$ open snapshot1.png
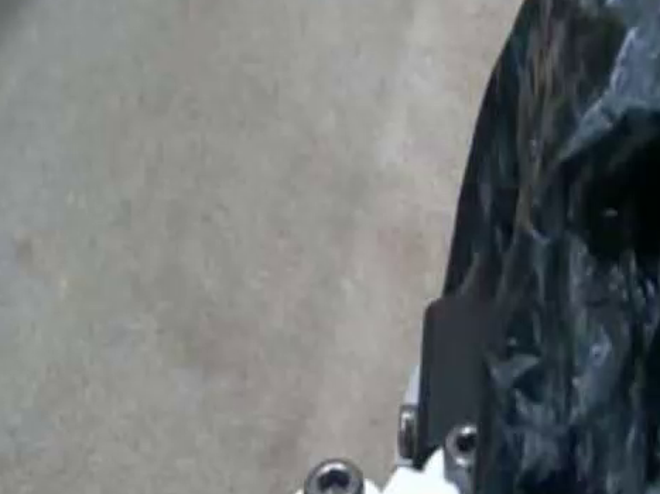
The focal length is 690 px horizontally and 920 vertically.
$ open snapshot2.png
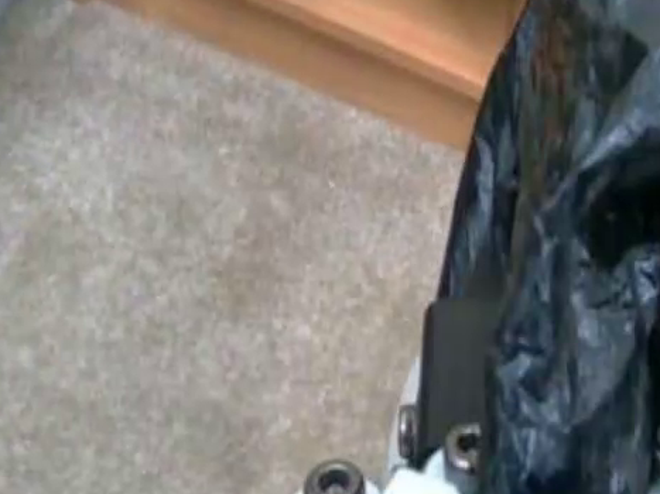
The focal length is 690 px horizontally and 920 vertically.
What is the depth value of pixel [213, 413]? 469 millimeters
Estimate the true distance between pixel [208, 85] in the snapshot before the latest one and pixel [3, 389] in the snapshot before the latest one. 256 millimeters
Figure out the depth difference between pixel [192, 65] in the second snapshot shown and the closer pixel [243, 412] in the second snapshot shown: 180 millimeters
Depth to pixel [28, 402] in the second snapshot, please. 456 millimeters
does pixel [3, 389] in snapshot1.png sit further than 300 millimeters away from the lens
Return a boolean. true
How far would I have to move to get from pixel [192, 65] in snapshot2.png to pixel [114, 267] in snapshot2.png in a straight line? 189 millimeters
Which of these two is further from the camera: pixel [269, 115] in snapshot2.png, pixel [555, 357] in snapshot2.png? pixel [269, 115] in snapshot2.png
